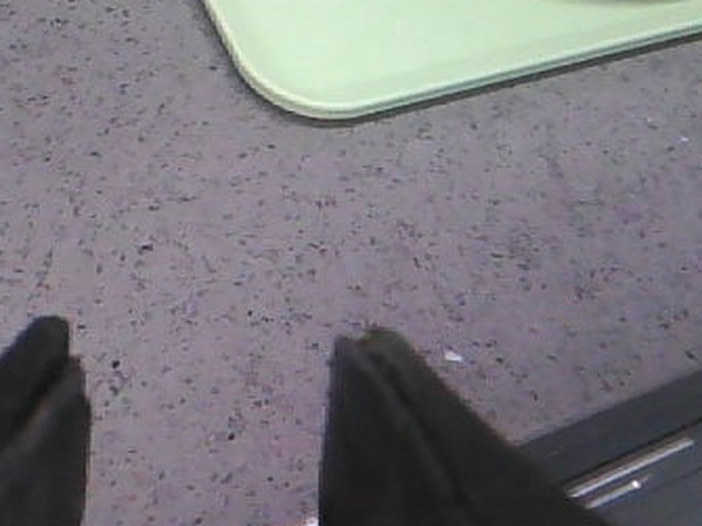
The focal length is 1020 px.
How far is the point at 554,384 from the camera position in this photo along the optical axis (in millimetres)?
330

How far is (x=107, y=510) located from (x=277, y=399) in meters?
0.058

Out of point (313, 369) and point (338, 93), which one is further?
point (338, 93)

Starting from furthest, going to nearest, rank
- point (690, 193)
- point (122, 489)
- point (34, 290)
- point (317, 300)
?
point (690, 193) → point (317, 300) → point (34, 290) → point (122, 489)

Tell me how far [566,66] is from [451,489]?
13.36 inches

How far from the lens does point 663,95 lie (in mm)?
407

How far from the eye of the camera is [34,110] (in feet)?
1.114

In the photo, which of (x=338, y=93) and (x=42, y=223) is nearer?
(x=42, y=223)

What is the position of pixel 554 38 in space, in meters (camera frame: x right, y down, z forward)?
(0.079, -0.088, 0.407)

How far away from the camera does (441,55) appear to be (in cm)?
38.9

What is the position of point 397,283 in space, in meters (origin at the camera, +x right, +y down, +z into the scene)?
(0.015, 0.007, 0.336)

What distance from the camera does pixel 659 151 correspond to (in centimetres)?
39.0

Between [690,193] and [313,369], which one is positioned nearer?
[313,369]

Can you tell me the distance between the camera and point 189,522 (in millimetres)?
282

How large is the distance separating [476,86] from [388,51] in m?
0.035

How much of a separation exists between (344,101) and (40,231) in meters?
0.115

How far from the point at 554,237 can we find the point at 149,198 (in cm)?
13.7

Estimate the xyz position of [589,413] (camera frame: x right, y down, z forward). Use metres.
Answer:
(0.071, 0.045, 0.328)

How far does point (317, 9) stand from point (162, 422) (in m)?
0.176

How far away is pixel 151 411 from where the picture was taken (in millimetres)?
296

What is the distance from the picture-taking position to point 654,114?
1.314 ft

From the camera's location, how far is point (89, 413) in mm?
115

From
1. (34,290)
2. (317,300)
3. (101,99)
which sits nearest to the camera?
(34,290)
